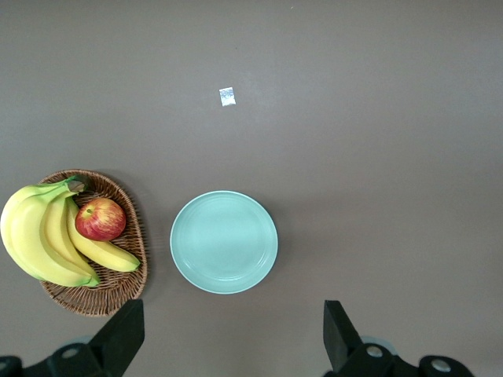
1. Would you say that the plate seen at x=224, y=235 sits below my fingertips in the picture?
No.
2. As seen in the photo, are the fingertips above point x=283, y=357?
Yes.
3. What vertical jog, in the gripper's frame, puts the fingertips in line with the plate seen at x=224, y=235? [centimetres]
5.6 centimetres down.
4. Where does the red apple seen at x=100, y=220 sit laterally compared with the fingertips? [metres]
0.244 metres to the left.
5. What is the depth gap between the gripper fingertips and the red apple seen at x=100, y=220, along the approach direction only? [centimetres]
33.5 centimetres.
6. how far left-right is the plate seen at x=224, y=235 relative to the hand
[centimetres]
4.7 centimetres to the left.
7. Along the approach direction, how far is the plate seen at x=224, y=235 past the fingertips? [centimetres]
41.2 centimetres.
